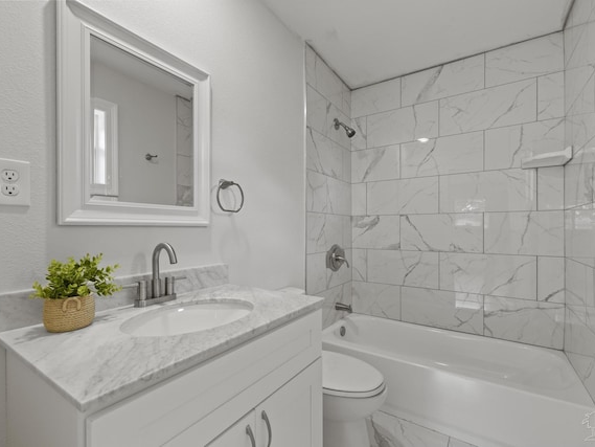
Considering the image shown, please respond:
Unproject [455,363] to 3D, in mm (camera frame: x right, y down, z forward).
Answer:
(1137, 1007, 2082)

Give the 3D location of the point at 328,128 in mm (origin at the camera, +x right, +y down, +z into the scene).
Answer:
(255, -762, 2355)

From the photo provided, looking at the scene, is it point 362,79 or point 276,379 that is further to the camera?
point 362,79

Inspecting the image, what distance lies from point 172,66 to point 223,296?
37.6 inches

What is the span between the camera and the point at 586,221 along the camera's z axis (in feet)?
4.59

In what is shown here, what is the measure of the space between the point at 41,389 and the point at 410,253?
2.27m

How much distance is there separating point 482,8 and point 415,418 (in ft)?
7.78

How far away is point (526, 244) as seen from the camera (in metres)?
1.94

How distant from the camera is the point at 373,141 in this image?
257 centimetres

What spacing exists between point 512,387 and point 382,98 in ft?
7.28

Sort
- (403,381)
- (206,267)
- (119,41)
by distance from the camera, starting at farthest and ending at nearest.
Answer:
(403,381), (206,267), (119,41)

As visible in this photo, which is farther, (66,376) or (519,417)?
(519,417)

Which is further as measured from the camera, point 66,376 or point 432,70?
point 432,70

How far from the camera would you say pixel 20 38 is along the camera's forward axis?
0.83 m

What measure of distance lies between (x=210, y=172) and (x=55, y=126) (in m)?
0.57

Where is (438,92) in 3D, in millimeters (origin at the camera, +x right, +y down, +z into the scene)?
(1110, -1024, 2277)

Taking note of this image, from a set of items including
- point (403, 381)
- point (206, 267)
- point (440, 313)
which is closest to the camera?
point (206, 267)

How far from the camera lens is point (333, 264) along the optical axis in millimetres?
2334

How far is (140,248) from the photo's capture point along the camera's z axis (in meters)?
1.10

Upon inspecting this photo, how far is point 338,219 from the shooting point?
248 centimetres

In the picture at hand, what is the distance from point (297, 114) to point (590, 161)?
1588 mm

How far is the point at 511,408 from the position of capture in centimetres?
136

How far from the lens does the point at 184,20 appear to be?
1.25 metres
